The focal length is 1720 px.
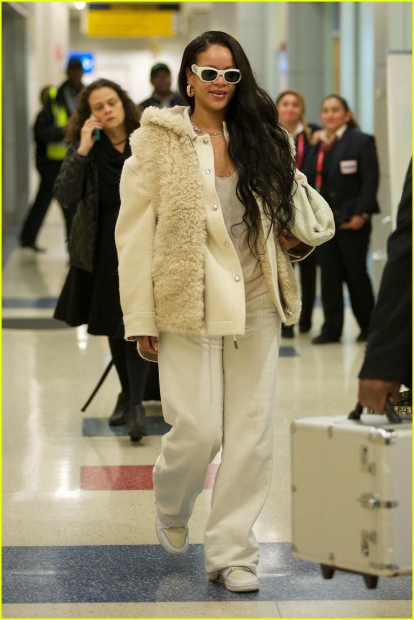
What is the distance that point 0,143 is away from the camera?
18043 mm

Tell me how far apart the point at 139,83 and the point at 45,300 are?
168 ft

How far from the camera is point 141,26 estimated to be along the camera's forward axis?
2292 inches

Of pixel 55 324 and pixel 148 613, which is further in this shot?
pixel 55 324

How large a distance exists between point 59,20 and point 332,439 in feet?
141

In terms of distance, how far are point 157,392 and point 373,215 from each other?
636cm

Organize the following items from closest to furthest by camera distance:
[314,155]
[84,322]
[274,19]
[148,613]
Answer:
[148,613] → [84,322] → [314,155] → [274,19]

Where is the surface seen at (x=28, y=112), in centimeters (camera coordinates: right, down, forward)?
(-324, -358, 3116)

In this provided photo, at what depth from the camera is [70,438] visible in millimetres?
9390

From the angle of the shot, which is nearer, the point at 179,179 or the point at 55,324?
the point at 179,179

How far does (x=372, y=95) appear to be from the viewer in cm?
2340

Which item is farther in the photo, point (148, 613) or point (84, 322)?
point (84, 322)

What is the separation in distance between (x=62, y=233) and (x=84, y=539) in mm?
24560

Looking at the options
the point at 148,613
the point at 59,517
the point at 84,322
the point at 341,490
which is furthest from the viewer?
the point at 84,322

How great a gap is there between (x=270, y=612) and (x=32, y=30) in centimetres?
3006

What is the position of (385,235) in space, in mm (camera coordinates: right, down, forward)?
(1576, -657, 15212)

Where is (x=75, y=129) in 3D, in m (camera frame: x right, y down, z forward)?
(-0.70, -0.96, 9.13)

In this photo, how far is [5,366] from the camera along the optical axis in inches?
499

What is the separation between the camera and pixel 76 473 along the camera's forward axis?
832 cm

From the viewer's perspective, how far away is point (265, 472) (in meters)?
5.95

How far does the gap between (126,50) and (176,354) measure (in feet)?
210

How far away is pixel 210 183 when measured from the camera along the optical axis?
570 cm

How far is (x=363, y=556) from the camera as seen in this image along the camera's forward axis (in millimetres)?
4254
